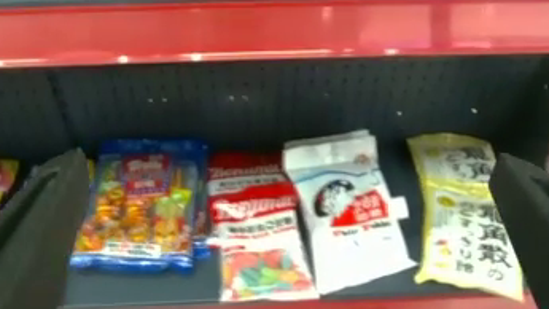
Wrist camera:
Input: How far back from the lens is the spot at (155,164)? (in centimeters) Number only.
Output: 77.4
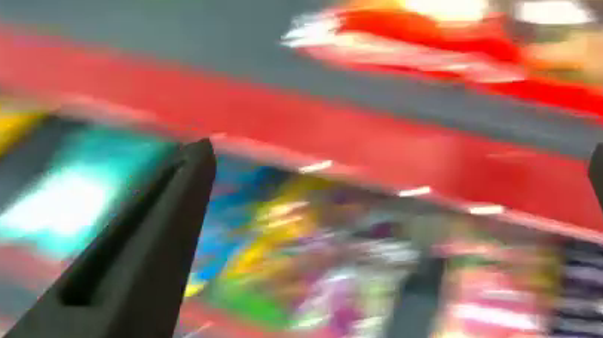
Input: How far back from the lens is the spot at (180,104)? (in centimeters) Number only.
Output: 28.9
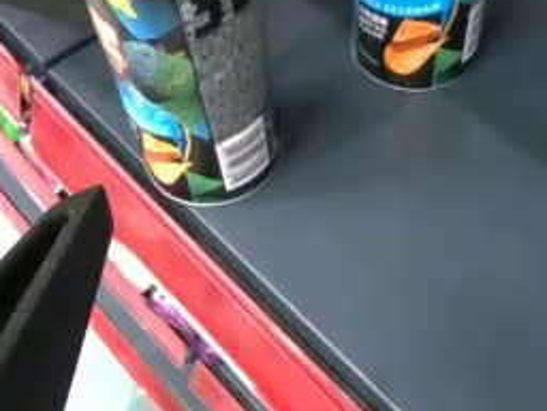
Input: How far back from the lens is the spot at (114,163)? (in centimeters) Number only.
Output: 34.9
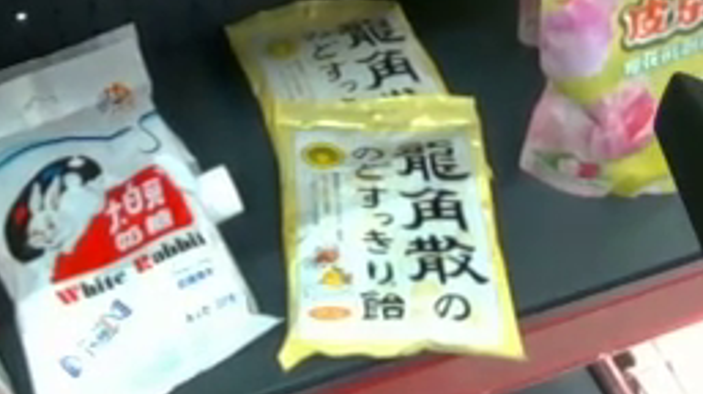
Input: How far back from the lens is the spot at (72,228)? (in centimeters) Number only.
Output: 48.7
